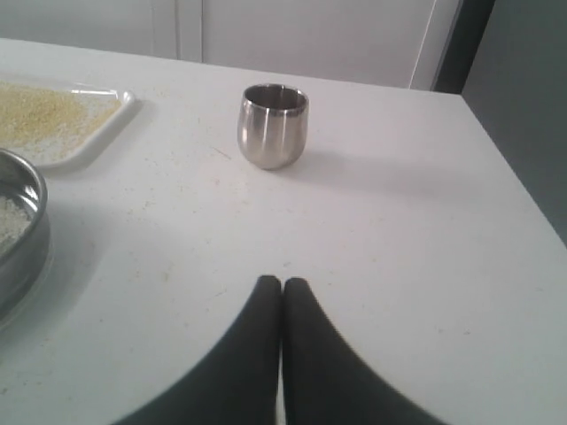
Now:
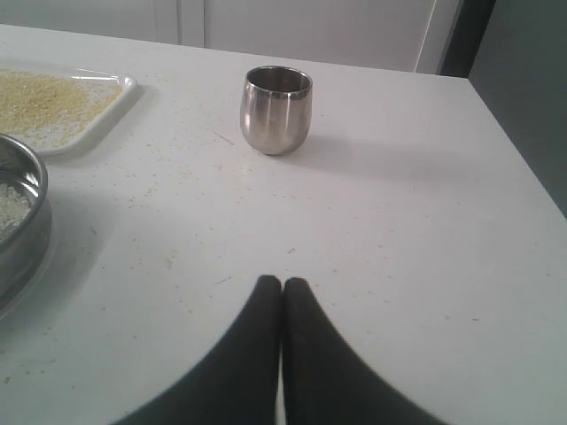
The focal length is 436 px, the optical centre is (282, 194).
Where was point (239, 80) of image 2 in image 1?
[237, 95]
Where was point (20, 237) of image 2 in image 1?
[19, 250]
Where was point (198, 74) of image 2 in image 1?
[196, 89]
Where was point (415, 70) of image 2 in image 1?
[409, 86]
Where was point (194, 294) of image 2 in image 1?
[190, 307]
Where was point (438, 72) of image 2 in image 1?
[432, 88]
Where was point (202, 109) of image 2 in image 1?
[200, 123]
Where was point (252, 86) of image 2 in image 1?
[250, 103]
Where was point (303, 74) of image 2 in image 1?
[299, 92]
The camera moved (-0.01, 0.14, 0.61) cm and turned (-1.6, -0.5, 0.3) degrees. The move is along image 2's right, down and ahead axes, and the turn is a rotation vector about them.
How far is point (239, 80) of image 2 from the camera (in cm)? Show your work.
In image 1: (237, 95)
Lens distortion: small
Corrected for the turn = (237, 95) rotated by (1.6, 0.5, -0.3) degrees = (240, 82)
Parallax in y = 82 − 80 = 2 px, too small to triangulate
Depth by eye ≈ 61.7 cm
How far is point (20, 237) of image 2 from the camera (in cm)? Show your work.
In image 1: (19, 250)
Lens distortion: small
Corrected for the turn = (19, 250) rotated by (1.6, 0.5, -0.3) degrees = (25, 239)
Parallax in x = 25 − 20 = 5 px, too small to triangulate
Depth by eye ≈ 28.8 cm
